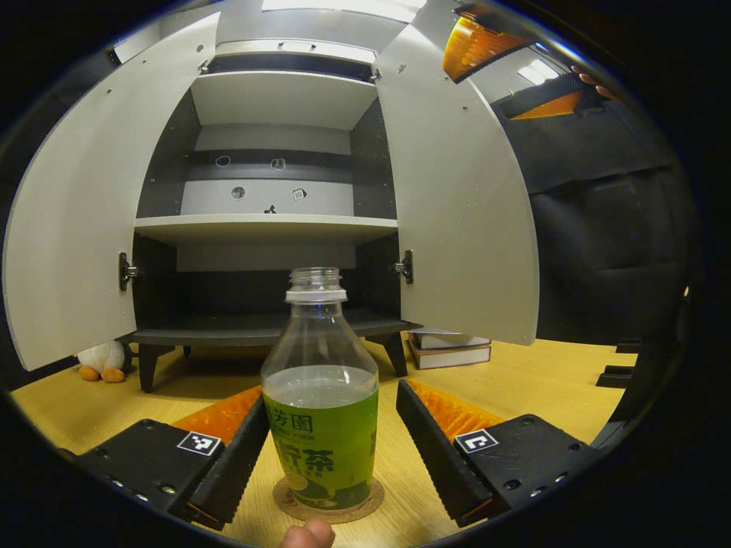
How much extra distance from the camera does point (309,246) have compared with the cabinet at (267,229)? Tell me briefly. In this image, point (309,246) is behind the cabinet at (267,229) by roughly 0.223 m.
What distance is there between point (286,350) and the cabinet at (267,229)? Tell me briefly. The actual distance between point (286,350) and the cabinet at (267,229) is close to 0.353 m.
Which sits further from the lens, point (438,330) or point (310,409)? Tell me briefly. Measured from the camera, the farther of point (310,409) and point (438,330) is point (438,330).
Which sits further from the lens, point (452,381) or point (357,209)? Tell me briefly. In this photo, of point (357,209) and point (452,381), the more distant one is point (357,209).
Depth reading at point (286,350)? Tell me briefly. Relative to the camera, point (286,350) sits at a depth of 0.113 m.
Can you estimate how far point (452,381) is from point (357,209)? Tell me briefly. Measured in 3D, the distance from point (357,209) to point (452,381) is 0.545 m.
